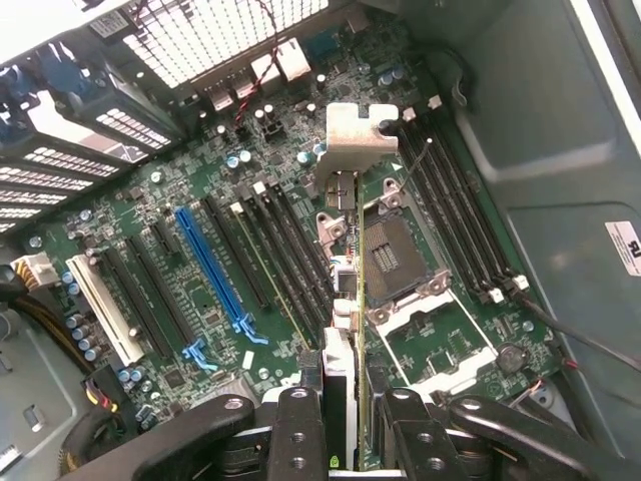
quick q: pixel <205, 280> under 0.2 meters from the cam?
[A] Yes [B] No
Answer:
B
I need the actual distance from the green motherboard at <200, 231> to pixel <529, 45>, not the on-screen one.
[A] 0.229 meters [B] 0.396 meters
Answer:
A
the depth at the green motherboard at <200, 231>?
[A] 0.158 meters [B] 0.286 meters
Answer:
B
Compute the depth of pixel <440, 207> in camera coordinates.
[A] 0.153 meters [B] 0.291 meters
Answer:
B
Determine the distance from pixel <179, 92> to pixel <575, 379>.
[A] 1.385 meters [B] 2.725 meters [C] 0.703 meters [D] 0.357 meters
Answer:
D
Is pixel <583, 322> in front of pixel <575, 379>, as seen from the camera?
[A] No [B] Yes
Answer:
B
Can you tell how far pixel <570, 218> is from the camera?
[A] 0.063 meters [B] 0.119 meters [C] 0.034 meters [D] 0.222 meters
Answer:
D
